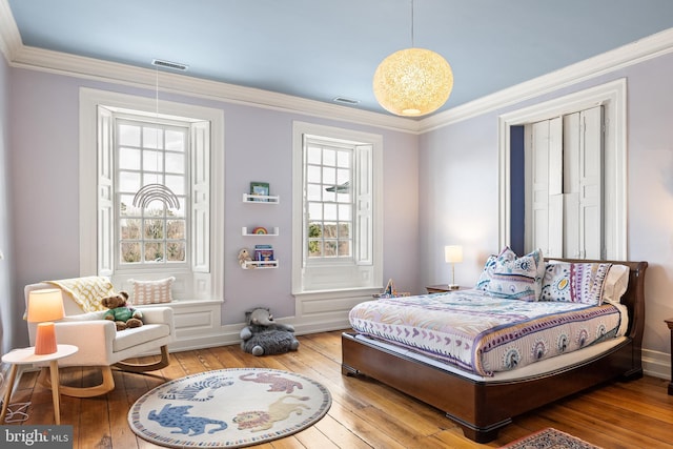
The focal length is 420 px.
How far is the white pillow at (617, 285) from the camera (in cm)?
356.1
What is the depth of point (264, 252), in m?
4.832
